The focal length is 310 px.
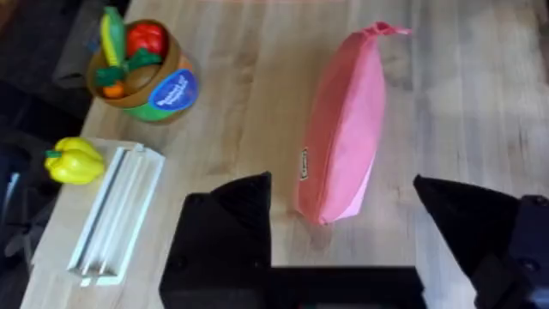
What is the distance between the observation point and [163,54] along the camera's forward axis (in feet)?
1.483

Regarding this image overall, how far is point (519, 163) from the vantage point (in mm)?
335

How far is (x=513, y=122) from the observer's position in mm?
352

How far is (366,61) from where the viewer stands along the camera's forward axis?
330 mm

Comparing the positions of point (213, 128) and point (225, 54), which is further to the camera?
point (225, 54)

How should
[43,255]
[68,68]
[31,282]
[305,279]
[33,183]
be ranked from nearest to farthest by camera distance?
[305,279] → [43,255] → [31,282] → [33,183] → [68,68]

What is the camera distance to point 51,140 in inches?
53.89

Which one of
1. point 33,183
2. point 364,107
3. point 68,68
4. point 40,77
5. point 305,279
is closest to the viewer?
point 305,279

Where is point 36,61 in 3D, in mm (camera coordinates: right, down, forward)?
(-1681, -688, 2229)

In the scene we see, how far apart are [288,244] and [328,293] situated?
0.297 metres

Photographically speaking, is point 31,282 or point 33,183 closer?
point 31,282

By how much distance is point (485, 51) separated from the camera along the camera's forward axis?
390mm

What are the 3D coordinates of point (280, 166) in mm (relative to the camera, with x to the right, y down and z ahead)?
(11, 12, 417)

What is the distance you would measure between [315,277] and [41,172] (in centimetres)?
178.2

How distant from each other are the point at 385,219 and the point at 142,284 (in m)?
0.325

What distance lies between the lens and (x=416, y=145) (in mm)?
374

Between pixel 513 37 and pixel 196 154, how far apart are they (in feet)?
1.455

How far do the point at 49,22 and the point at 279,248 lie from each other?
9.348 feet

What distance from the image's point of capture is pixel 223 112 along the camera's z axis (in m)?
0.479

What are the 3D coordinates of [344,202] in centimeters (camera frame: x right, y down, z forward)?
(7.7, 4.8, 33.3)

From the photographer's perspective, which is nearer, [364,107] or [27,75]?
[364,107]

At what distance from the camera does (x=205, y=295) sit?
9.5 cm

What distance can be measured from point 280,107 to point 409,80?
17.4 cm
